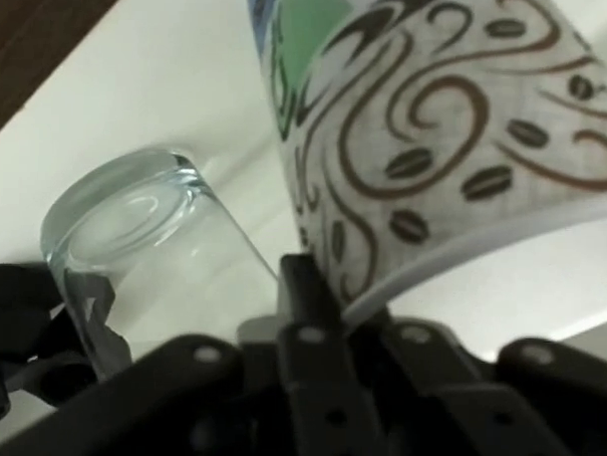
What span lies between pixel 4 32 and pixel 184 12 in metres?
0.05

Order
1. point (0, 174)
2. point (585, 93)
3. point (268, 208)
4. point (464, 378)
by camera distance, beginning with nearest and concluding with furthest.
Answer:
point (464, 378)
point (585, 93)
point (0, 174)
point (268, 208)

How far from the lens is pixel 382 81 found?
146 millimetres

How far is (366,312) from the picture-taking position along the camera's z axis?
140 millimetres

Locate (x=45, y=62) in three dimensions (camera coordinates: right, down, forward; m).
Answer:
(-0.074, -0.048, 0.203)

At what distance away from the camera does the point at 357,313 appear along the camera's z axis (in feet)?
0.47

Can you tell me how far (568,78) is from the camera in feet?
0.47

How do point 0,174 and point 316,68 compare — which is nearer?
point 316,68

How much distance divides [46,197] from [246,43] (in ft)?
0.29

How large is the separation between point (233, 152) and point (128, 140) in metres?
0.07

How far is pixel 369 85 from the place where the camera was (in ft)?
0.48

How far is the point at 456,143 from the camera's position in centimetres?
13.4

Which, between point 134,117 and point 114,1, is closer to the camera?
point 114,1

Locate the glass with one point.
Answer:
(160, 238)

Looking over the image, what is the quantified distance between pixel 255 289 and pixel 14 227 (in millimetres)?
92

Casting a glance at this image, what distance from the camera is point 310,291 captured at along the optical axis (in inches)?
5.88

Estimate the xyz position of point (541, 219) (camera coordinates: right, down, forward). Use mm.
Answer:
(37, -1, 125)

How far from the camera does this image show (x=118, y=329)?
0.941ft
